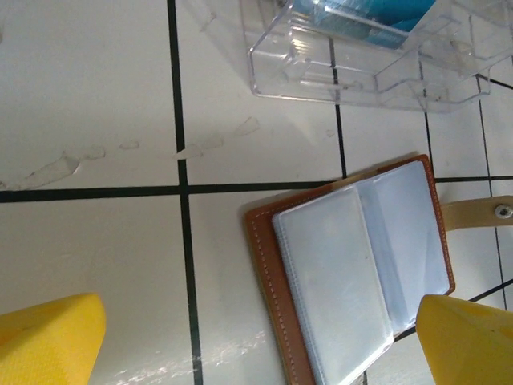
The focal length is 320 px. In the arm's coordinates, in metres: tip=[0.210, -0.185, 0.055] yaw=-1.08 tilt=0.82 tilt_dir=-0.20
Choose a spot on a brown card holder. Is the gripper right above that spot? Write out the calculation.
Brown card holder: at (269, 268)
Spot straight below the gripper: (195, 288)
Offset right in the picture ≈ 0.034 m
Offset up in the picture ≈ 0.007 m
Picture right, in the arm's axes = (cos(yaw), sin(yaw)) = (cos(-1.08), sin(-1.08)) = (0.471, -0.882)
Picture up, in the arm's axes = (-sin(yaw), cos(yaw)) = (0.882, 0.471)
Move = offset right × picture right + offset up × picture up = 0.034 × (0.471, -0.882) + 0.007 × (0.882, 0.471) = (0.022, -0.027) m
Target = tip + move = (0.210, -0.185) + (0.022, -0.027) = (0.232, -0.212) m
Distance to move = √(0.022² + (-0.027)²) = 0.035 m
Lined up (within 0.02 m)? 0.035 ≥ 0.02, so no
